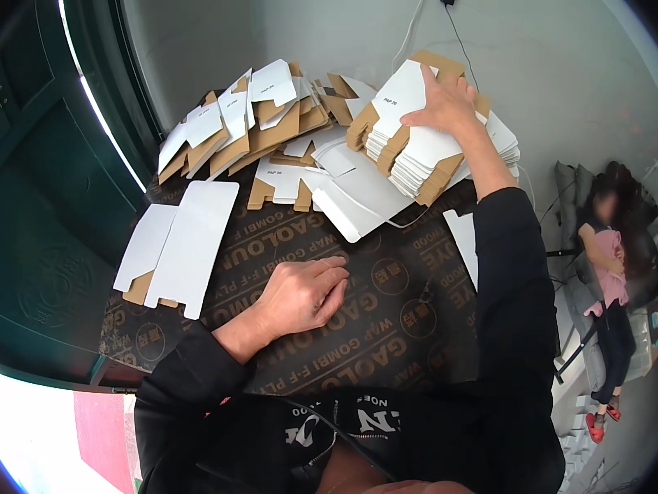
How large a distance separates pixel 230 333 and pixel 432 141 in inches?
15.49

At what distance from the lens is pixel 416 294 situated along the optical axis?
38.6 centimetres

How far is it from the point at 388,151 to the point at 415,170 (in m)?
0.056

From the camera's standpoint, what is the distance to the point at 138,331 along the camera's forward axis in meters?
0.307

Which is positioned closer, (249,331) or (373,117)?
(249,331)

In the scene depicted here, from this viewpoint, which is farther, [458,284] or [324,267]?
[458,284]

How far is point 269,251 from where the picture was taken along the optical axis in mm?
400

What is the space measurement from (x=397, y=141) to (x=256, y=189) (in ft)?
0.855

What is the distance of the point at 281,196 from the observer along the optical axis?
0.437 m

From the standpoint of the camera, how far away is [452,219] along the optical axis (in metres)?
0.444

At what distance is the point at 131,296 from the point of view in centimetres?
32.2

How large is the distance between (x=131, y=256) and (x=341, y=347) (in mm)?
387

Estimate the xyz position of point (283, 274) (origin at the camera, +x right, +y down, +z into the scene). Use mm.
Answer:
(-52, 31, 285)

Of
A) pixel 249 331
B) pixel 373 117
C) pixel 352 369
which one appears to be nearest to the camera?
pixel 249 331

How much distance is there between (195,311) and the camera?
32.0cm

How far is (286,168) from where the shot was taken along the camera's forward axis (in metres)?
0.466

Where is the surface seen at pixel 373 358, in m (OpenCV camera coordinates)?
(0.064, 0.159, 0.335)

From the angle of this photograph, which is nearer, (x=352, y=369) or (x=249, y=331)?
(x=249, y=331)

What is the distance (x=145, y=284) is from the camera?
33.2cm

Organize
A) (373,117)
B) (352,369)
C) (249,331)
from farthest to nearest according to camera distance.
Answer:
(373,117)
(352,369)
(249,331)

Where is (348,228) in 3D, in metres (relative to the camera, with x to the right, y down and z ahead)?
(0.030, -0.028, 0.396)

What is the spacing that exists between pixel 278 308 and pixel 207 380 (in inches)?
5.04

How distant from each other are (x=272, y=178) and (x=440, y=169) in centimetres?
29.4
